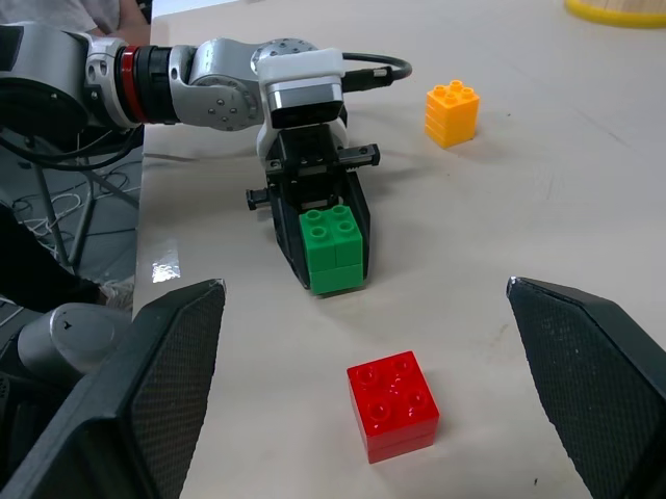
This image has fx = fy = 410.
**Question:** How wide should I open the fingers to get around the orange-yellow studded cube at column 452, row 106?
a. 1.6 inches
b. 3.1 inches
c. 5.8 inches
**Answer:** a

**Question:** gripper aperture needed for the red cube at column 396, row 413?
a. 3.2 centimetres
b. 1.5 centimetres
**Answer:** a

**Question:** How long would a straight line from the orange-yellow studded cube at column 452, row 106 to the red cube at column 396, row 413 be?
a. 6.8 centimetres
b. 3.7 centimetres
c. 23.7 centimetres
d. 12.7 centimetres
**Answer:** c

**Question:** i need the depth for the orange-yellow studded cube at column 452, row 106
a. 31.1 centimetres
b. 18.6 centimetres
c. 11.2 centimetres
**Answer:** a

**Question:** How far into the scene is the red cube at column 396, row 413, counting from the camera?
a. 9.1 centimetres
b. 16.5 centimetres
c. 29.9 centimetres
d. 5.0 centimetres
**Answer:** b

